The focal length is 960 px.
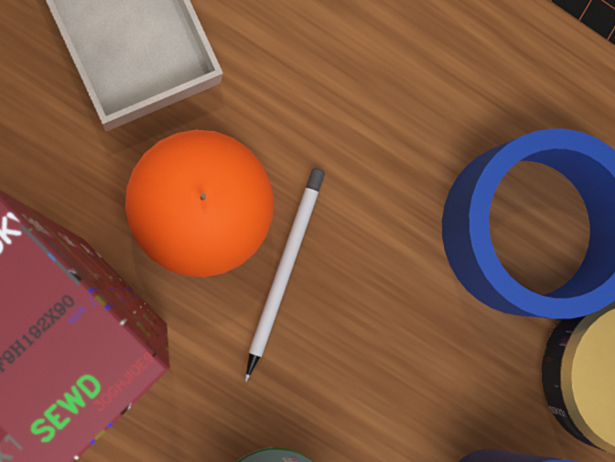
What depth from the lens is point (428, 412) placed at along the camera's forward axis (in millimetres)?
517

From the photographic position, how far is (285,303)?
0.51 m

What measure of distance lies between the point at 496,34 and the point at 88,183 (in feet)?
0.78

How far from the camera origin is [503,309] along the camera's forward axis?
0.51m

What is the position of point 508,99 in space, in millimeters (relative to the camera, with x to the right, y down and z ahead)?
(112, -73, 534)

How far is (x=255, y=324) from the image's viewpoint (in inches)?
19.91

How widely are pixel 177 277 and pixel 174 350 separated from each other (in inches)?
1.50

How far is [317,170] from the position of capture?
1.667ft

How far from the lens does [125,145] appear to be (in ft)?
1.64

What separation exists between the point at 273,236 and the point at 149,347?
0.29 metres

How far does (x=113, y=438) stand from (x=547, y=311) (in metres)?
0.23

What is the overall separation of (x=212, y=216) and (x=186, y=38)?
0.12 metres

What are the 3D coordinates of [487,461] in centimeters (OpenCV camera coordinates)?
(9.0, 11.5, 47.8)

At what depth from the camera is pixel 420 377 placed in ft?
1.70

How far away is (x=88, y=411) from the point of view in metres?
0.22

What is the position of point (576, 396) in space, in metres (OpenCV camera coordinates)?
(0.139, 0.085, 0.493)

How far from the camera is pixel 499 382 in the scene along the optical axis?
52.4 centimetres

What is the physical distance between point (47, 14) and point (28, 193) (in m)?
0.09
